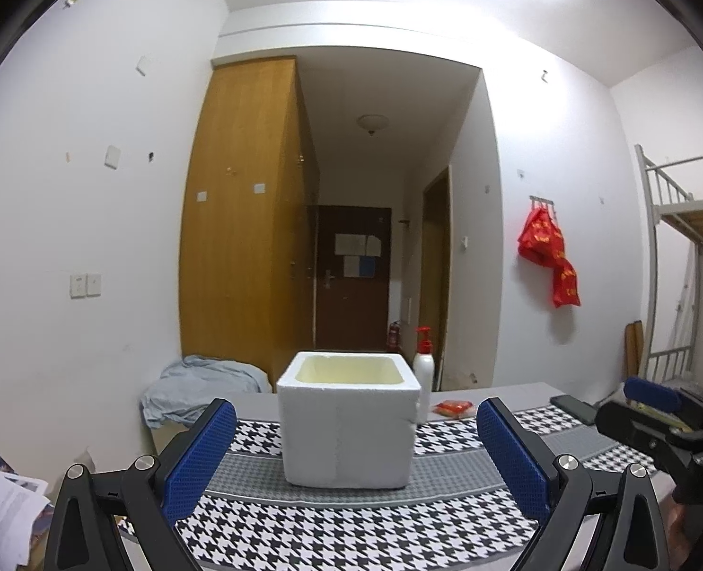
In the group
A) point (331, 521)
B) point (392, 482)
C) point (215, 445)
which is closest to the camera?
point (215, 445)

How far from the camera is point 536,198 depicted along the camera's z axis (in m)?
1.48

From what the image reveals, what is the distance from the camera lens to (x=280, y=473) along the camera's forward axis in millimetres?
368

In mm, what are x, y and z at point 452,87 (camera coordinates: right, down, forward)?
(773, -1578, 1797)

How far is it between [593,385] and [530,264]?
44.72 inches

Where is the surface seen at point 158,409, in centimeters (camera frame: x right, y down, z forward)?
(-88.0, 53.5, 101.4)

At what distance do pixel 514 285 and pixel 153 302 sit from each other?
1969mm

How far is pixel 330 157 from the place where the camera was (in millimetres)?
3575

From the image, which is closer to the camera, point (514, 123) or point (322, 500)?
point (322, 500)

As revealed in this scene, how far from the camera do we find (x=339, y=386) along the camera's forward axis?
0.34 metres

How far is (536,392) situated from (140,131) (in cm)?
186.1

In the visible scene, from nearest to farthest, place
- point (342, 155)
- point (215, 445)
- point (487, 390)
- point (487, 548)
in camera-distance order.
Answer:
point (215, 445) → point (487, 548) → point (487, 390) → point (342, 155)

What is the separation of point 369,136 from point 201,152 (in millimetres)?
1966

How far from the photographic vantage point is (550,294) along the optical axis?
149.0 cm

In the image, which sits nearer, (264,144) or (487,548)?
(487,548)

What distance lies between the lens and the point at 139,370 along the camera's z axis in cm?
108.5

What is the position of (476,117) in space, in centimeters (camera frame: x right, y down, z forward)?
(87.3, -122.7, 170.0)

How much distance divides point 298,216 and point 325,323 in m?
2.05

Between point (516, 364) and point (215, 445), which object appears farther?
point (516, 364)

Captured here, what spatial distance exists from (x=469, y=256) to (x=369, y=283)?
89.55 inches

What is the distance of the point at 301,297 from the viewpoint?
2767 millimetres

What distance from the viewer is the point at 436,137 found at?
2615 mm

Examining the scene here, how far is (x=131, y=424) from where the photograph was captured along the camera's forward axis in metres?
0.94
